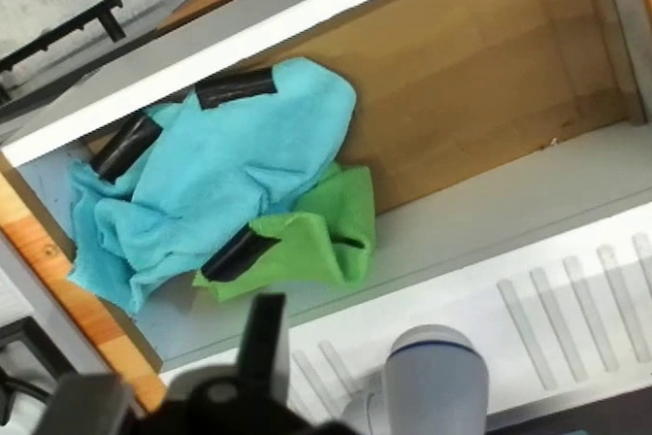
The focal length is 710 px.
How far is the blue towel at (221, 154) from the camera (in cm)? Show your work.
Physical span ≈ 18.3 cm
Edges: (76, 254), (340, 74)
Apparent span = √((340 - 76)² + (254 - 74)²) = 320 px
Distance = focal length · physical span / apparent span = 710 · 18.3 / 320 = 40.6 cm
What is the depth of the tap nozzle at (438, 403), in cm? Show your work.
Physical span ≈ 5.8 cm
Edges: (384, 403), (488, 403)
Apparent span = 488 - 384 = 104 px
Distance = focal length · physical span / apparent span = 710 · 5.8 / 104 = 39.6 cm
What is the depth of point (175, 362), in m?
0.445
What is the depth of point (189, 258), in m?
0.403
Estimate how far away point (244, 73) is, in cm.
42.3
